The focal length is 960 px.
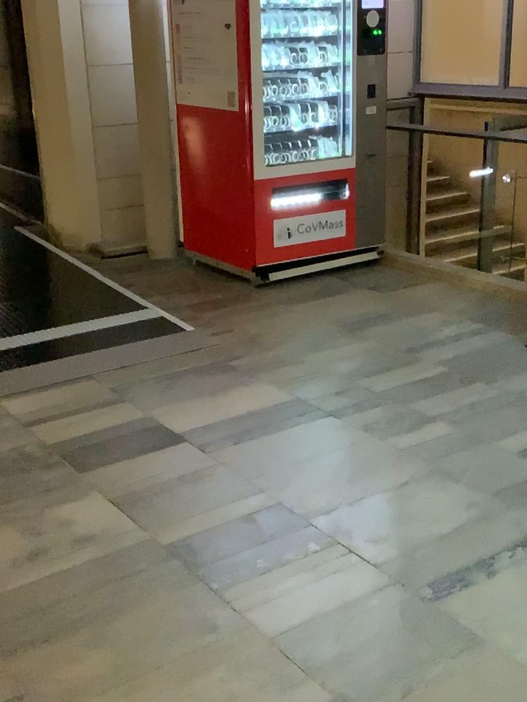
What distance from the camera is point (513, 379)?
13.9ft

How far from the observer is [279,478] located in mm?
3431

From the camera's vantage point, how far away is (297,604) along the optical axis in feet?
8.83

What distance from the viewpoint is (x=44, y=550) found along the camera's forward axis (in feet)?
9.85

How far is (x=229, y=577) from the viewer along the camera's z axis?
9.31 ft

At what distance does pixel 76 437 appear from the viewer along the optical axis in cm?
381

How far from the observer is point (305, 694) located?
2.33 metres

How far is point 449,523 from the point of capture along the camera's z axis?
3.08 m

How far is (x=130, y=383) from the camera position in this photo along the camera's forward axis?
4340 mm

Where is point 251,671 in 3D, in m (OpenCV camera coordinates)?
(-0.03, 0.81, 2.42)

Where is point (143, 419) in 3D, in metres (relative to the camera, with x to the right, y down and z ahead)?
(-0.49, 0.28, 3.96)

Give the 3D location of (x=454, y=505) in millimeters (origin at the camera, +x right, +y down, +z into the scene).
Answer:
(636, 514, 3190)
